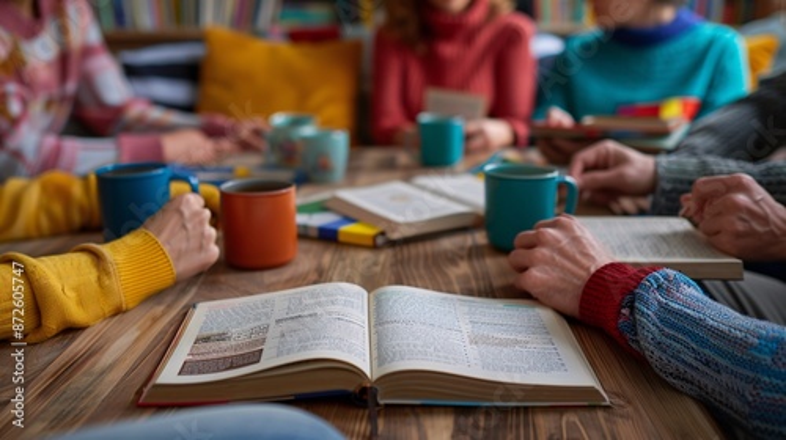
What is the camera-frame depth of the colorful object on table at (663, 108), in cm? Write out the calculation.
Edges: (618, 106), (698, 112)
True size across the view ≈ 20.3 cm
Size in pixels = sqrt((698 - 618)^2 + (112 - 106)^2) = 80 px
Focal length ≈ 690 px
Distance from the camera = focal length * true size / size in pixels = 690 * 20.3 / 80 = 175.1 cm
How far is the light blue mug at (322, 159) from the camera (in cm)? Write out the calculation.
Edges: (325, 129), (325, 183)
True size across the view ≈ 10.4 cm
Size in pixels = 183 - 129 = 54 px
Distance from the camera = focal length * true size / size in pixels = 690 * 10.4 / 54 = 132.9 cm
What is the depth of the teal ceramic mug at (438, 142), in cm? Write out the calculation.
Edges: (438, 114), (438, 166)
True size across the view ≈ 11.1 cm
Size in pixels = 166 - 114 = 52 px
Distance from the camera = focal length * true size / size in pixels = 690 * 11.1 / 52 = 147.3 cm
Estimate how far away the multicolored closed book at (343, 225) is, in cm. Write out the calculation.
Edges: (296, 219), (385, 236)
True size across the view ≈ 13.3 cm
Size in pixels = sqrt((385 - 296)^2 + (236 - 219)^2) = 91 px
Distance from the camera = focal length * true size / size in pixels = 690 * 13.3 / 91 = 100.8 cm
